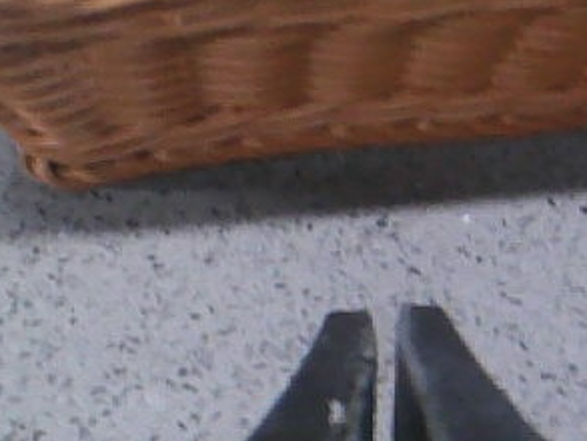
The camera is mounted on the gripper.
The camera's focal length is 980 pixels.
Depth to the surface at (429, 151), please. Measure in m. Answer in a sentence. It's about 0.232 metres away.
Tell me the distance between the camera and the surface at (123, 5). Measure in m. Answer in a sentence. That's 0.168 metres.
Compare the depth of the surface at (75, 81) and the surface at (87, 179); which is closer to the camera? Answer in a sentence. The surface at (75, 81) sits closer.
For the log: distance between the surface at (123, 5) and the surface at (321, 1)? Measure in m. Answer in a sentence. That's roughly 0.035 metres.
What is the depth value of the surface at (485, 65)? Measure in m. Tell me briefly. Approximately 0.202 metres.
Give me the depth of the surface at (321, 1). Measure in m. Tell me briefly. About 0.176 metres from the camera.
Find the real distance, not the image one, between the surface at (87, 179) and the surface at (75, 81). Measure in m. Tell me briefly. Around 0.036 metres, point to point.
